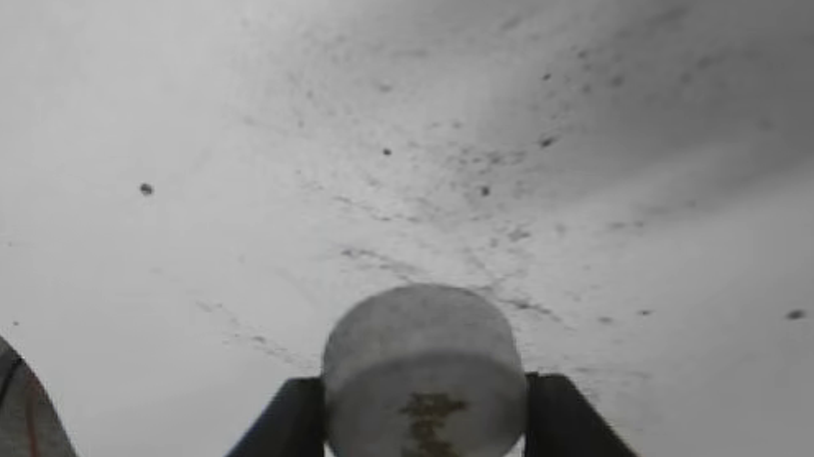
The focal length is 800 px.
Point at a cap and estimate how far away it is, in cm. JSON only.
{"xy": [425, 387], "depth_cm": 11.3}
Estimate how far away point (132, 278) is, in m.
0.190
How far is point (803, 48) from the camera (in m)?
0.141
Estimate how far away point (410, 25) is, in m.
0.149
